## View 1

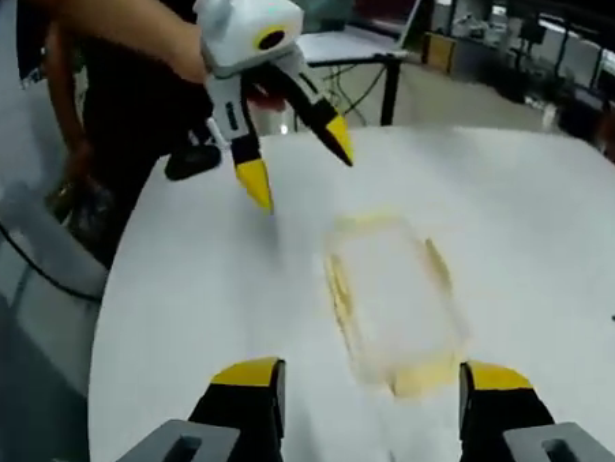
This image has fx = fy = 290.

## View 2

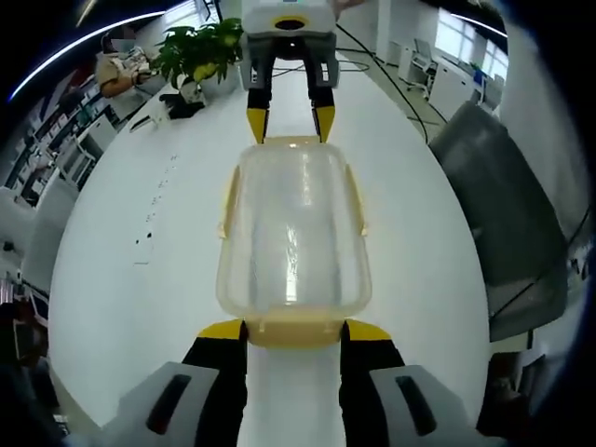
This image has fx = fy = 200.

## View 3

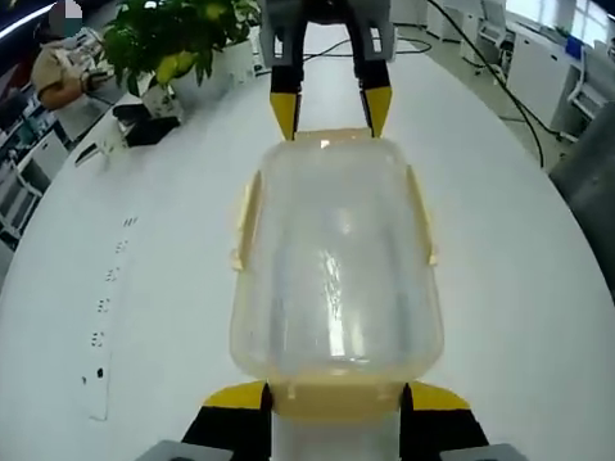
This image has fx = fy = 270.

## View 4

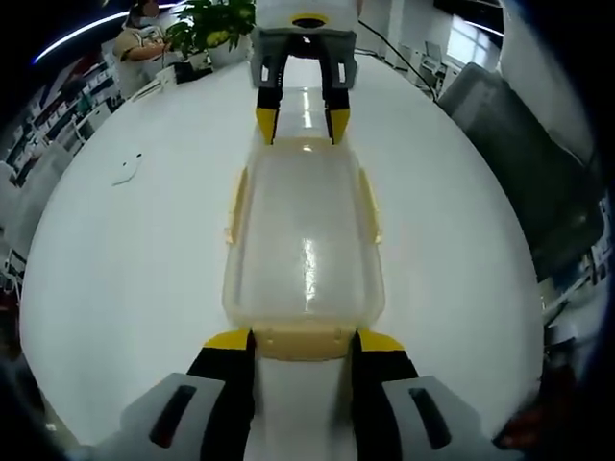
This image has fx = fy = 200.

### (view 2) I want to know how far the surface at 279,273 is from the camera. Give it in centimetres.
Looks like 19.2 centimetres.

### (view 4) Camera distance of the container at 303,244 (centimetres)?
About 14.2 centimetres from the camera.

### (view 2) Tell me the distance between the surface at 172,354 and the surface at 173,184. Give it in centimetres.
About 31.0 centimetres.

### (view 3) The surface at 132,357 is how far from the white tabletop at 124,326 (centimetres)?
Somewhere around 4.0 centimetres.

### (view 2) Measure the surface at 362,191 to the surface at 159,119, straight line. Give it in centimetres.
It's about 64.3 centimetres.

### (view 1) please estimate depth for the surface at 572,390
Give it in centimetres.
Roughly 14.7 centimetres from the viewpoint.

